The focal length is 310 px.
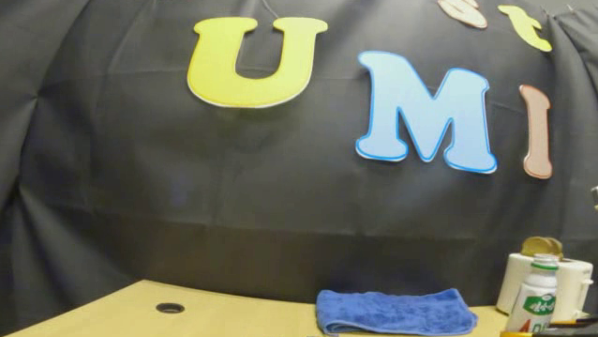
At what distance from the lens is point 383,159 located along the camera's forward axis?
672mm

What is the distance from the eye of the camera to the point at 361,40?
765mm

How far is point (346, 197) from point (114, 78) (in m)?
0.705

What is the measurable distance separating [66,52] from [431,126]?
43.62 inches

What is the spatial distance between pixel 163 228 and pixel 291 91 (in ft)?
1.560

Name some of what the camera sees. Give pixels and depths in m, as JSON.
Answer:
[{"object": "folded blue cloth", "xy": [393, 310], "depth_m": 0.534}]

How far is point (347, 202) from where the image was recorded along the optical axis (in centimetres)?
65.2

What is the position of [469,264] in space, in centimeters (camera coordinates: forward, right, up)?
(63.0, 43.9, -25.8)

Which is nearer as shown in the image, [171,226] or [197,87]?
[171,226]

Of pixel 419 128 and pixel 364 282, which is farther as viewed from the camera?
pixel 419 128

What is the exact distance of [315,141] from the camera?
26.79 inches

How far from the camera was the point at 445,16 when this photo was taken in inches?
32.49

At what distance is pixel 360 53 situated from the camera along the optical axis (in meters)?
0.751

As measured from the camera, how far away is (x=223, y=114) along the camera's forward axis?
67.9 centimetres

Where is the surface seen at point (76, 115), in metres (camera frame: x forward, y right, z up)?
(0.626, -0.589, 0.188)

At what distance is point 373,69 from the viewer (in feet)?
2.394

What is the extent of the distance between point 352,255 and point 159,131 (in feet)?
1.845
